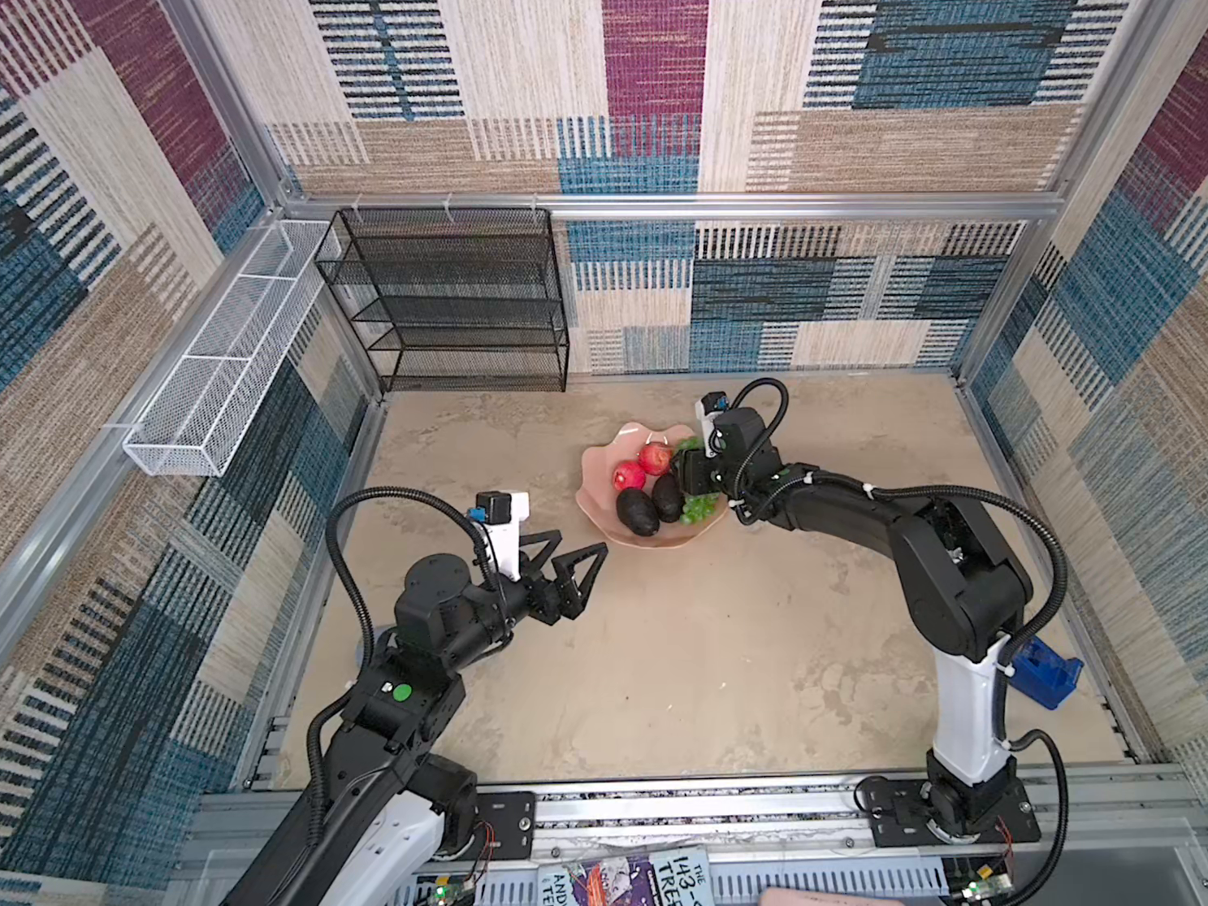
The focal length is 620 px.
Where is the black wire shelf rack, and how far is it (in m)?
(432, 300), 1.124 m
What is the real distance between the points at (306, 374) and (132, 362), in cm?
35.5
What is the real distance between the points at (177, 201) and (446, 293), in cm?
42.3
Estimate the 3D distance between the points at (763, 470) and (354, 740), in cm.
52.3
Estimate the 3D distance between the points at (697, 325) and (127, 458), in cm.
86.9
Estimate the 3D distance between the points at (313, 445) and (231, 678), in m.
0.382
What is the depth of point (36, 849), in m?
0.569
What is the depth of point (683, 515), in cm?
97.9
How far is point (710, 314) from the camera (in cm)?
117.0
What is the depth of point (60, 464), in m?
0.600
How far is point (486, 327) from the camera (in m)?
1.172
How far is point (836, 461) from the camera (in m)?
1.138
